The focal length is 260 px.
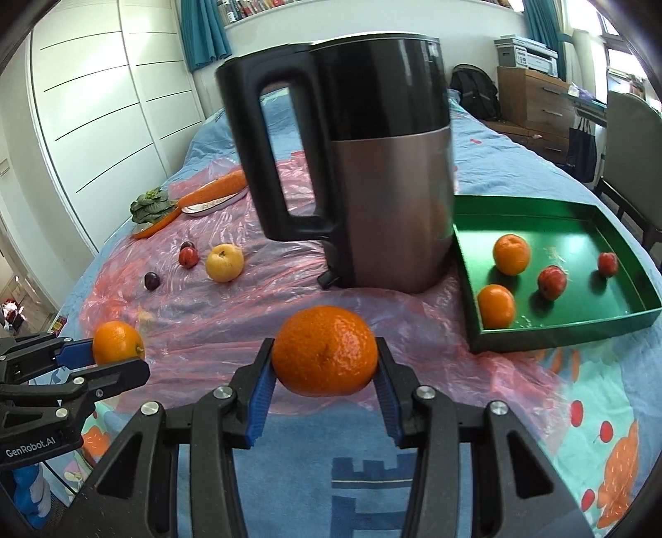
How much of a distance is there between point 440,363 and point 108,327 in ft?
0.771

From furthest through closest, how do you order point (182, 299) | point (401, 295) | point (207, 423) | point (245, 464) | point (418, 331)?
point (182, 299), point (401, 295), point (418, 331), point (245, 464), point (207, 423)

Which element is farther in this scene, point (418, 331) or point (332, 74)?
point (418, 331)

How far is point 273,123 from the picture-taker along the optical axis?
103.4cm

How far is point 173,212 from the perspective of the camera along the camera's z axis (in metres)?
0.542

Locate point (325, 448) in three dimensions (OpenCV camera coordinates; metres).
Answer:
(0.002, 0.121, 0.151)

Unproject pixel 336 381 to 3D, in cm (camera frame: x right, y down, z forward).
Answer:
(0.5, 3.8, 8.9)

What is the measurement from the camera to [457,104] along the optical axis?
1.009 metres

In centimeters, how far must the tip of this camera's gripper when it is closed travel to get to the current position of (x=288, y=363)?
3.9

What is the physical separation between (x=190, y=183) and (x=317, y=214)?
2.081 feet

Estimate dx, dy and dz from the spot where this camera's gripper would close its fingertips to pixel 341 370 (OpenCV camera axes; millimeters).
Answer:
(5, -3, -41)

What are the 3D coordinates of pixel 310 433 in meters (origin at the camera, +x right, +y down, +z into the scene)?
(-0.010, 0.114, 0.161)

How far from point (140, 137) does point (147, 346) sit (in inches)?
56.31

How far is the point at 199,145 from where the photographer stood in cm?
111.4

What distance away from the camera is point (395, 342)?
0.198m

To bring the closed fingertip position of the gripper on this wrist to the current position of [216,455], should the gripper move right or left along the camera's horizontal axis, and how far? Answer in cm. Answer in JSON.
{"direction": "left", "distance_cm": 2.9}

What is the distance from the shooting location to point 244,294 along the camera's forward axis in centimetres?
28.7

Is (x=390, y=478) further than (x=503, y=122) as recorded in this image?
No

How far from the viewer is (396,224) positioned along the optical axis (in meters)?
0.199

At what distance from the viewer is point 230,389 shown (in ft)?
0.255

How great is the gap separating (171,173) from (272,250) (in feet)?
4.839

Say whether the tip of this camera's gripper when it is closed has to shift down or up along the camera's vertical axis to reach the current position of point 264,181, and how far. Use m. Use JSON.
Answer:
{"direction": "up", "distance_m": 0.102}

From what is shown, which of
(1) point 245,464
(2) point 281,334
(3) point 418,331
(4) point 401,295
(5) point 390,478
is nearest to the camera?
(2) point 281,334

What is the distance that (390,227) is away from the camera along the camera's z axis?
0.201m

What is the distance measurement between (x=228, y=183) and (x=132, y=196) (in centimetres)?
99.2

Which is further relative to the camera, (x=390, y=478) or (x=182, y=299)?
(x=182, y=299)

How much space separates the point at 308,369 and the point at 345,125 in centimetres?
15.3
